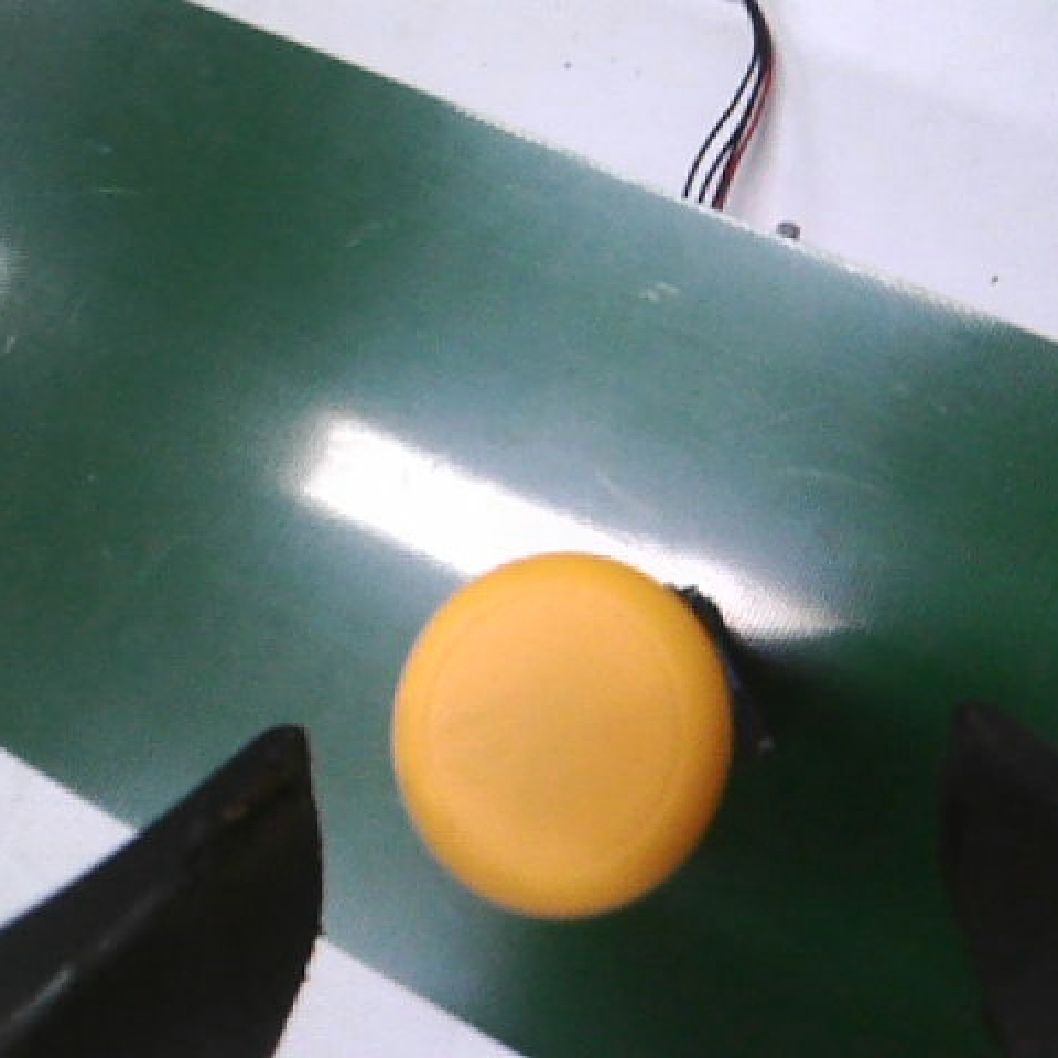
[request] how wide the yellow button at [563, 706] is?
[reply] 4.0 centimeters
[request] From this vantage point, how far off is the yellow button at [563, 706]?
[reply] 12.5 centimeters
